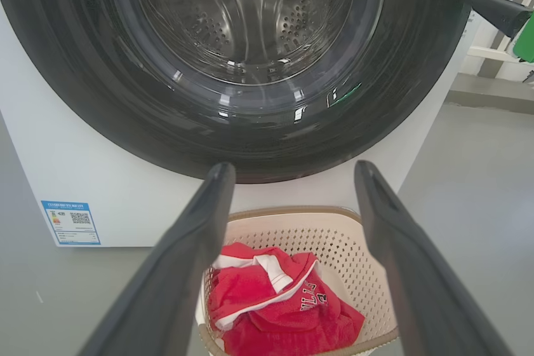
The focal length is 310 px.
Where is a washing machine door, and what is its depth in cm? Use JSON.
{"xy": [46, 25], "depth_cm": 30.9}
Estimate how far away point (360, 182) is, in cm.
9.4
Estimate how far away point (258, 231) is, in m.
0.555
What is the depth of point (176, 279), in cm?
6.9
